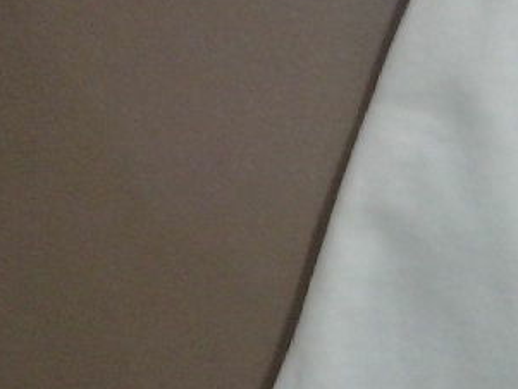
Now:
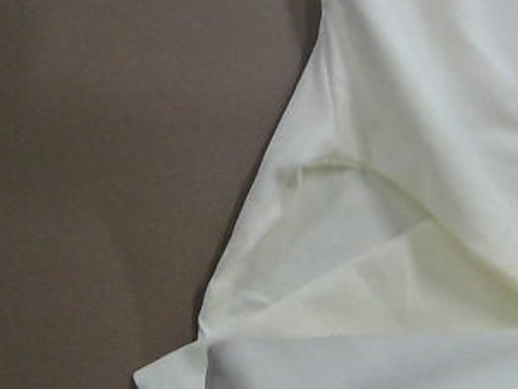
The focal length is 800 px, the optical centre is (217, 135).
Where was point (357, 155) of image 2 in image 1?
out of view
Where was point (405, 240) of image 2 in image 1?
out of view
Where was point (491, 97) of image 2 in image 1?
out of view
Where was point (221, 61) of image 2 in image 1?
out of view
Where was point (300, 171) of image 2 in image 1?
out of view
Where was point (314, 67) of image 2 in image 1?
out of view
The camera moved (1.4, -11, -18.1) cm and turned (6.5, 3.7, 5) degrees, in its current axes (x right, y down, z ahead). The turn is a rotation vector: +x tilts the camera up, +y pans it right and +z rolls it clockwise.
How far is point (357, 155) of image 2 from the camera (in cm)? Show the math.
Match in image 1: out of view, so can't triangulate
Depth by eye: about 33.6 cm
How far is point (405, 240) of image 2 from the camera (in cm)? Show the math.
Match in image 1: out of view, so can't triangulate
Depth by eye: about 33.4 cm
